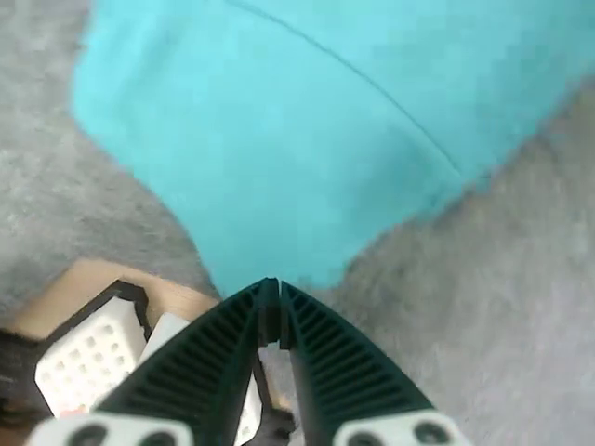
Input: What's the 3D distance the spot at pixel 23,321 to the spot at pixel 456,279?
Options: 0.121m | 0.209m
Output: 0.209m
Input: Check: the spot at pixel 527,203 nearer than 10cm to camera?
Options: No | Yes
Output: No
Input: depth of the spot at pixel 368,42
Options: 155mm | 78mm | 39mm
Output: 155mm
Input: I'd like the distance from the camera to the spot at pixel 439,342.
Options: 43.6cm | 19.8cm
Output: 19.8cm
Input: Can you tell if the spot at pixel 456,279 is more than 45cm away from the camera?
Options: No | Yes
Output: No
